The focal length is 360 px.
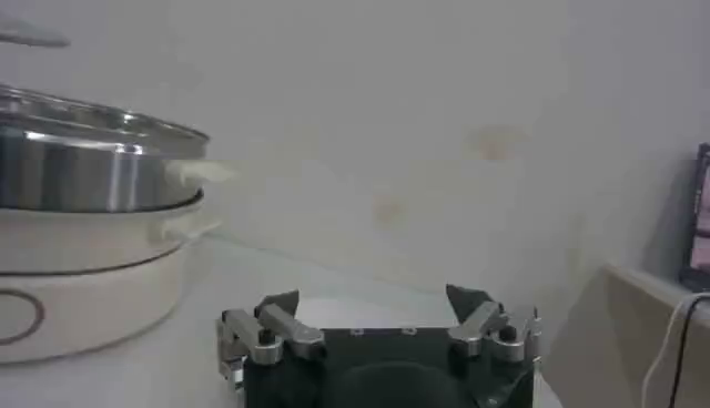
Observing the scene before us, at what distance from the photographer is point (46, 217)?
0.949ft

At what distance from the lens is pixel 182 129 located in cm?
49.4

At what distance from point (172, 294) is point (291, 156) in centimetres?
34.9

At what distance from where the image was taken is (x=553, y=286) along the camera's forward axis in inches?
27.95

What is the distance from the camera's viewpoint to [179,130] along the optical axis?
1.611 ft

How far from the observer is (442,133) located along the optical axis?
66.7cm

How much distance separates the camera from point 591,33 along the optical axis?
625 mm

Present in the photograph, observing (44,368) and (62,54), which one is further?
(62,54)

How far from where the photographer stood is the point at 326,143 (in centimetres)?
68.4

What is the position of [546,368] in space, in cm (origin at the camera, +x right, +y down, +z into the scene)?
(39.1, 33.0, 74.2)

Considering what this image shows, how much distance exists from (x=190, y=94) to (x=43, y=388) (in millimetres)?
537

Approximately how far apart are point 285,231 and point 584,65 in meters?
0.63

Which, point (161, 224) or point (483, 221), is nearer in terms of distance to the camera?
point (161, 224)

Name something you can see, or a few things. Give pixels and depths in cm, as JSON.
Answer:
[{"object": "steamer", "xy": [94, 166], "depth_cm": 30.3}]

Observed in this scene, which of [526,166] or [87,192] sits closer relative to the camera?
[87,192]

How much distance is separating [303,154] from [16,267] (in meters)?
0.46

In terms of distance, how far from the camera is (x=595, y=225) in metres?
0.69

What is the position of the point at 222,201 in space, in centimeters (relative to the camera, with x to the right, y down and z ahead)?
(-26.8, -1.6, 71.5)
